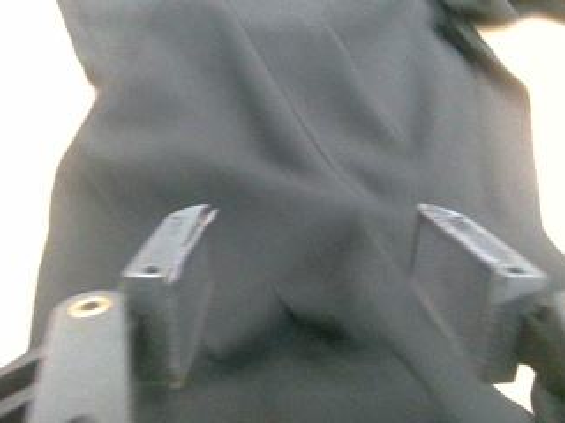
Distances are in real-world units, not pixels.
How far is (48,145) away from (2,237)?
5.6 centimetres

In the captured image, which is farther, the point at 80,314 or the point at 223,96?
the point at 223,96

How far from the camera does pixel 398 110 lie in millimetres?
253

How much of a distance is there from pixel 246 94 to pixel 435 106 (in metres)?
0.12

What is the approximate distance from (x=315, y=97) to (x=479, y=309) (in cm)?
19.8

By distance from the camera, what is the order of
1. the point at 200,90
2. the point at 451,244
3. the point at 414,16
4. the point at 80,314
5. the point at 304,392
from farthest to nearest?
the point at 414,16 → the point at 200,90 → the point at 304,392 → the point at 451,244 → the point at 80,314

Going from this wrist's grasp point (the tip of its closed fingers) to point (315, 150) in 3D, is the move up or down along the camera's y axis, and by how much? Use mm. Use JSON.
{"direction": "up", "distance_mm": 44}

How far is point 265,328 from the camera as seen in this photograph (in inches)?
7.49

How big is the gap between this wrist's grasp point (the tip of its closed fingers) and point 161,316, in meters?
0.05

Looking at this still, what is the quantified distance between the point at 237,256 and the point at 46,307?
9.1 cm

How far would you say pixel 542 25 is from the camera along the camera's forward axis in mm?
314

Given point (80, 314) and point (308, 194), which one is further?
point (308, 194)

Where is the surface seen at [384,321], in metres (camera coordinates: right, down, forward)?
(0.050, 0.055, 0.192)

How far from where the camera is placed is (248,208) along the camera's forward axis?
0.21m

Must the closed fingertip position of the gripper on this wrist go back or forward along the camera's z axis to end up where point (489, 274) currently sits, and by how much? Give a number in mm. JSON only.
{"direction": "back", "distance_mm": 41}

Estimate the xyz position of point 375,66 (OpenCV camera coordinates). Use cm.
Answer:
(6.4, -10.1, 26.8)

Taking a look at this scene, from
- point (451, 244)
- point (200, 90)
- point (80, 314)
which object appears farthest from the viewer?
point (200, 90)

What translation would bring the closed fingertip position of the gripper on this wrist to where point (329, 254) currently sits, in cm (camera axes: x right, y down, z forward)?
(1.8, 1.5, 9.0)

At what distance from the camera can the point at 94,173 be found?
0.660 feet

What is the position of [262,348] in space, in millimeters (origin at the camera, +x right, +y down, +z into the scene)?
(-10, 67, 188)

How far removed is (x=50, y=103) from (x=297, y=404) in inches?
8.44

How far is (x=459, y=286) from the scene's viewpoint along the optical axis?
83mm

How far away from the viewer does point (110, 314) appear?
0.06 meters

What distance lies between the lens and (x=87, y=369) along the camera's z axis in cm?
5.2

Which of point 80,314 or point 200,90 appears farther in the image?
point 200,90

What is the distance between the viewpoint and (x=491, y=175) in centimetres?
23.9

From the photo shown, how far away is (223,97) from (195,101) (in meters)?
0.02
